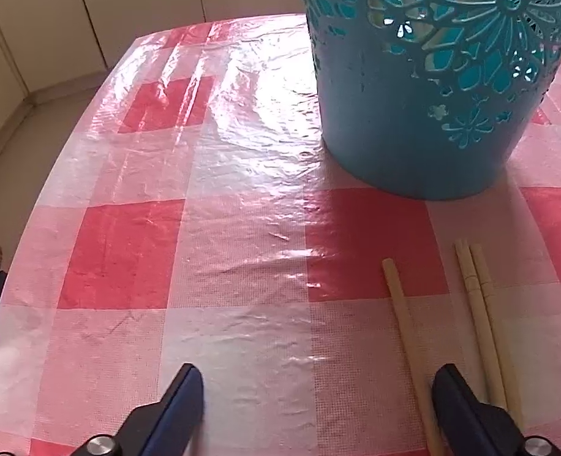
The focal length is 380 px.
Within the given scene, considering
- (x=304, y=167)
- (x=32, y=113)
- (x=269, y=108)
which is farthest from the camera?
(x=32, y=113)

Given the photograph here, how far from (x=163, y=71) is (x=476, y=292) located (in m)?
0.247

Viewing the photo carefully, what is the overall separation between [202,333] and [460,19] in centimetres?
13.5

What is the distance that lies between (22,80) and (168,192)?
141.3 centimetres

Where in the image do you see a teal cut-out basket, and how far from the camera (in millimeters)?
(441, 39), 98 millimeters

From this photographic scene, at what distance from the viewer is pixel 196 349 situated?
0.420ft

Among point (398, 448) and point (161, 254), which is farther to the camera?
point (161, 254)

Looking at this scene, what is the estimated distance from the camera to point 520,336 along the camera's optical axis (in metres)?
0.118

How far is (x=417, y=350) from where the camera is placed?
0.394ft

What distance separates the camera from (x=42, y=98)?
1.177 m

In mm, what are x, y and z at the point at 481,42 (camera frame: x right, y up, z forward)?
(59, 59, 94)

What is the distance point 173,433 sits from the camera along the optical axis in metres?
0.087

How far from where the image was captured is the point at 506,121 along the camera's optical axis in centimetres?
12.4

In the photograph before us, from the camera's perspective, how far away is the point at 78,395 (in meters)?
0.118

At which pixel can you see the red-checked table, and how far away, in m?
[123, 254], 0.157 m

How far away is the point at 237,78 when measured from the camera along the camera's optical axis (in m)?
0.236

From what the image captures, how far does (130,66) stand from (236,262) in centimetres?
20.8

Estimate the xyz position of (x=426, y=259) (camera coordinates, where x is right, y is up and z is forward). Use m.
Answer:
(0.058, -0.012, 0.143)

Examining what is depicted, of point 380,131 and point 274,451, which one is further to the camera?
point 380,131
